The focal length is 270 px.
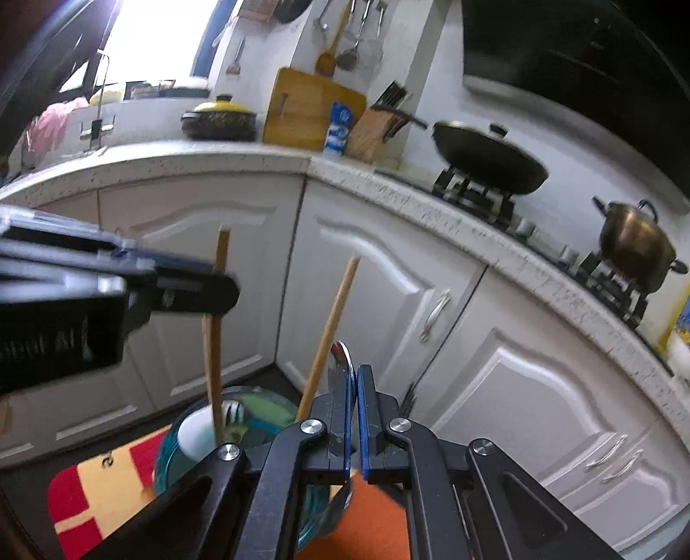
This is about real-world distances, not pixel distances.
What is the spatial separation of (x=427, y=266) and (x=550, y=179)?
26.10 inches

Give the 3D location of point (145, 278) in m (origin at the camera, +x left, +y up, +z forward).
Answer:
(0.062, 0.008, 0.064)

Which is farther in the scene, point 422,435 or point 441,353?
point 441,353

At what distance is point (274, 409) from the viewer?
0.567 feet

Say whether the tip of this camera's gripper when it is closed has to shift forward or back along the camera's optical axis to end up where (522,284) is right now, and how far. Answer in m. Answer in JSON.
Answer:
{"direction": "forward", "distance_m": 0.187}

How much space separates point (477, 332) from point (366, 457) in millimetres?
396

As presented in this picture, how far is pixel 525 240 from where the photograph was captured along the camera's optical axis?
0.385 meters

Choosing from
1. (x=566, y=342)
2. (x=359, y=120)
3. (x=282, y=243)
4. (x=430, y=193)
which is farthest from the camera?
(x=359, y=120)

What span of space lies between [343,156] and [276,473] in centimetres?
98.8

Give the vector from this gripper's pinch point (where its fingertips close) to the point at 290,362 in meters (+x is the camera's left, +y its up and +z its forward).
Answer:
(0.193, -0.153, 0.739)

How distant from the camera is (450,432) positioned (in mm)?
489

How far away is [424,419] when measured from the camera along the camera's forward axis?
53.0 centimetres

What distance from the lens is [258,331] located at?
2.603ft

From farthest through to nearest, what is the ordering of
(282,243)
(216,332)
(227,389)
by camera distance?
(282,243) → (227,389) → (216,332)

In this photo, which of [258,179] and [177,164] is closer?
[177,164]

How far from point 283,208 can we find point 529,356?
59.5 centimetres

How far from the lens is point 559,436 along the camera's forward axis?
318 mm

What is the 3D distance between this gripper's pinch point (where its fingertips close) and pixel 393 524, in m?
0.235

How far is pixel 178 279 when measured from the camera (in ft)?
0.268

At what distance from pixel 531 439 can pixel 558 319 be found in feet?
0.781

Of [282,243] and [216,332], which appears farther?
[282,243]

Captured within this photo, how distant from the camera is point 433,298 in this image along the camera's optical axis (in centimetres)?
44.6

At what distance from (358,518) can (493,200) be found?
0.742m

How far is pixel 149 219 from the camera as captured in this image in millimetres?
371

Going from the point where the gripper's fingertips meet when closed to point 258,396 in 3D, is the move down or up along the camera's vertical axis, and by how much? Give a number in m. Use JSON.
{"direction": "down", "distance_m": 0.027}

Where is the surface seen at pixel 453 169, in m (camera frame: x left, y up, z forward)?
(-0.269, 0.346, 0.573)

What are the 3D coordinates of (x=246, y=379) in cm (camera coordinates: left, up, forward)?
(36.2, -26.5, 88.4)
